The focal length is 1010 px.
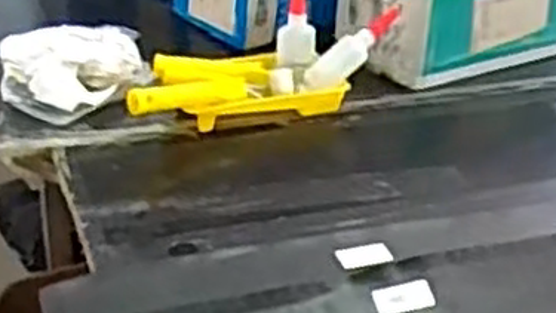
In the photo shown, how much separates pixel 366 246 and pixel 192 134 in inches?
10.59

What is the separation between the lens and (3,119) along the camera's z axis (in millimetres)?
1117

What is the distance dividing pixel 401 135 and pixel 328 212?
202 millimetres

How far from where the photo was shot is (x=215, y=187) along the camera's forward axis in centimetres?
102.4

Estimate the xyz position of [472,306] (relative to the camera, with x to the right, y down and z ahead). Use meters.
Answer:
(0.165, 0.127, 0.852)

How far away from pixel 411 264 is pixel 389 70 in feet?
1.377

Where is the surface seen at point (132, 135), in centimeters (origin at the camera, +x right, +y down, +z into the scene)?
(-15.5, -2.2, 108.5)

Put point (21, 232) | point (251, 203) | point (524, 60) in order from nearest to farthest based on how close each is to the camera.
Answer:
point (251, 203) → point (524, 60) → point (21, 232)

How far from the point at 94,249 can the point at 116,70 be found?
305 millimetres

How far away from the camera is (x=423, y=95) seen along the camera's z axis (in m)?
1.242

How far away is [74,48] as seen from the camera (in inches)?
46.61

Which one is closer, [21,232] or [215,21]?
[215,21]

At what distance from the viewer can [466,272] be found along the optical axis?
880mm

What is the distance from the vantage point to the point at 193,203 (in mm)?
998

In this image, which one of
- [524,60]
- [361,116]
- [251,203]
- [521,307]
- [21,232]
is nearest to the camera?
[521,307]

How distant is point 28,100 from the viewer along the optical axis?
1133mm

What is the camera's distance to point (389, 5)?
4.040 feet

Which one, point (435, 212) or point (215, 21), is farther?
point (215, 21)

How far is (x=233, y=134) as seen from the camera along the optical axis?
1.133 m

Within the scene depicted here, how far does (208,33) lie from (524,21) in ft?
1.362

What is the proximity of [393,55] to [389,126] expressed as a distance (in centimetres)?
11.7

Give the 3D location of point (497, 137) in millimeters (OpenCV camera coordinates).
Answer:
(262, -23, 1200)
